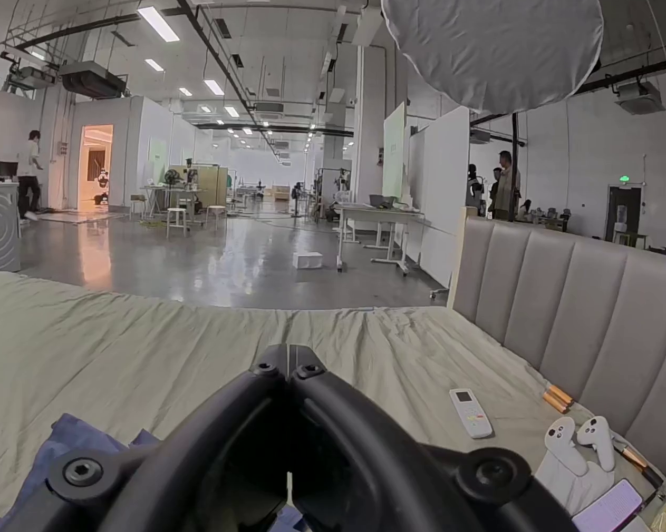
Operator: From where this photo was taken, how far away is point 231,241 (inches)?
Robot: roughly 172.2 inches
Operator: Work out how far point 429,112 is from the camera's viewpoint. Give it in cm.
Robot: roughly 630.0 centimetres
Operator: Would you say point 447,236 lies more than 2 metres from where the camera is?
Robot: yep
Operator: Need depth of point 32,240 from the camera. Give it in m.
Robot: roughly 2.851 metres
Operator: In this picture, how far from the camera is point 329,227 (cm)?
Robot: roughly 647.1 centimetres
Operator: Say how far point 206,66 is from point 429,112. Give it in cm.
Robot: roughly 559.9 centimetres
